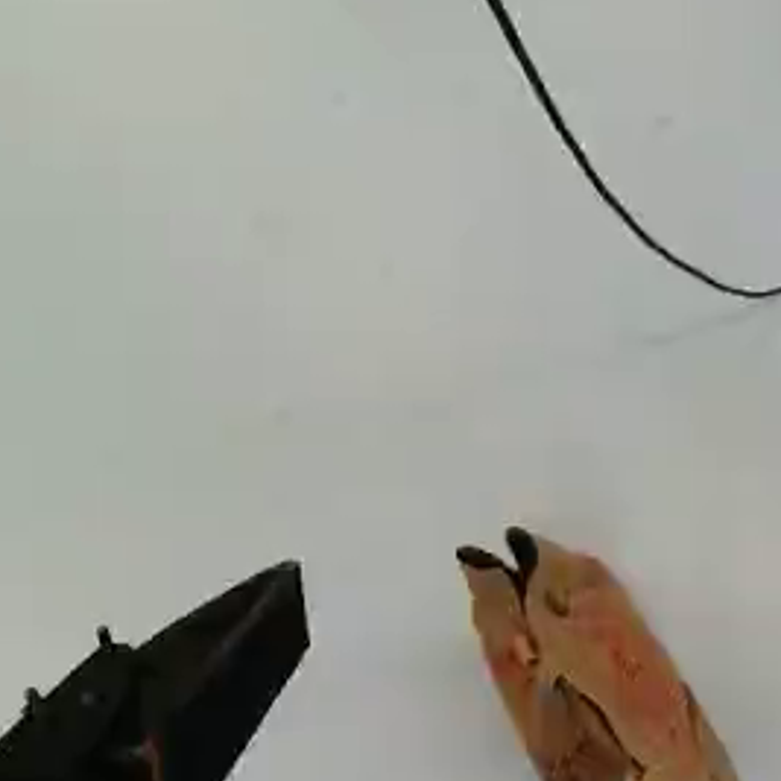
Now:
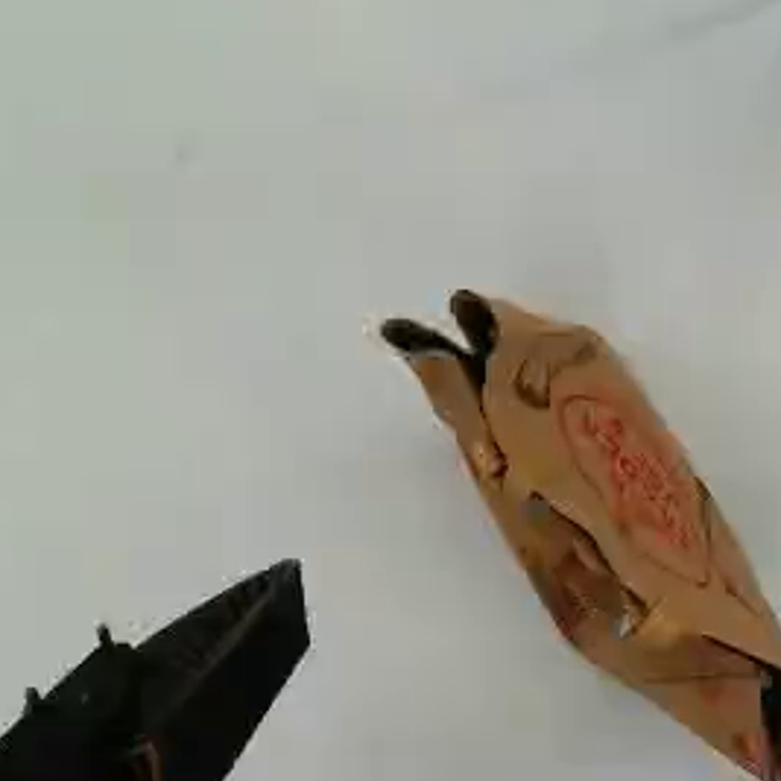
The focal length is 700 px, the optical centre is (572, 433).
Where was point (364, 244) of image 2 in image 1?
[421, 495]
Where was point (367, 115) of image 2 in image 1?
[431, 401]
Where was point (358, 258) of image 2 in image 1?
[416, 506]
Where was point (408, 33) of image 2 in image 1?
[465, 345]
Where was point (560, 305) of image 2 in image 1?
[574, 545]
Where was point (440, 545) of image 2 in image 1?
[467, 752]
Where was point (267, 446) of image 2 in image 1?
[327, 660]
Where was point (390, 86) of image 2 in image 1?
[450, 381]
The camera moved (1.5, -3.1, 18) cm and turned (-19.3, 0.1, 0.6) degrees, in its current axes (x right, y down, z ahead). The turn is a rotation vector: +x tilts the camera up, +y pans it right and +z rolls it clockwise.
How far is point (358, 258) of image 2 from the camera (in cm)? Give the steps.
Match in image 1: (416, 506)
Lens distortion: small
With the camera's turn undone = (416, 506) rotated by (19.3, -0.1, -0.6) degrees = (411, 269)
Disparity in x = 411 - 358 = 53 px
Pixels from centre = 411 - 572 = -161 px
Depth = (focal length · move right - pixels from centre · move ahead) / disparity = (700 · 1.5 - (-161) · 18) / 53 = (1050 - (-2898)) / 53 = 3948 / 53 = 74.5 cm
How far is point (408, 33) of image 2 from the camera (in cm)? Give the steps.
Match in image 1: (465, 345)
Lens distortion: small
With the camera's turn undone = (465, 345) rotated by (19.3, -0.1, -0.6) degrees = (450, 86)
Disparity in y = 86 - 33 = 53 px
Pixels from centre = 86 - 433 = -347 px
Depth = (focal length · move down - pixels from centre · move ahead) / disparity = (700 · (-3.1) - (-347) · 18) / 53 = (-2170 - (-6246)) / 53 = 4076 / 53 = 76.9 cm
